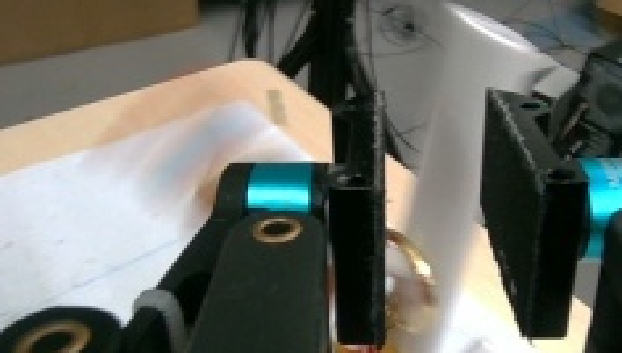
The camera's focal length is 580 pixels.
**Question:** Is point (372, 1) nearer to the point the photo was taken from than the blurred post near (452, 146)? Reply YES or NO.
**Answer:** NO.

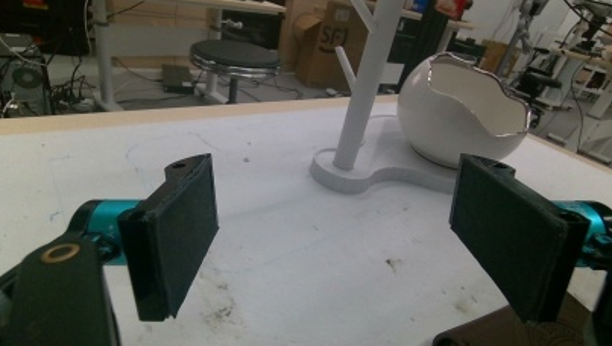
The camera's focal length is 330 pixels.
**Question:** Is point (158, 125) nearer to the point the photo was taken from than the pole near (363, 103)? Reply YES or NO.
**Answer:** NO.

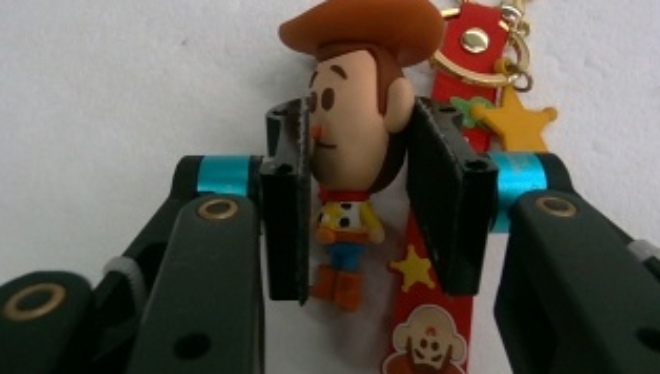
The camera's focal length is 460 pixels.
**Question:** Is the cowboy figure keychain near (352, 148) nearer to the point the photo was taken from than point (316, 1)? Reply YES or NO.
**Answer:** YES.

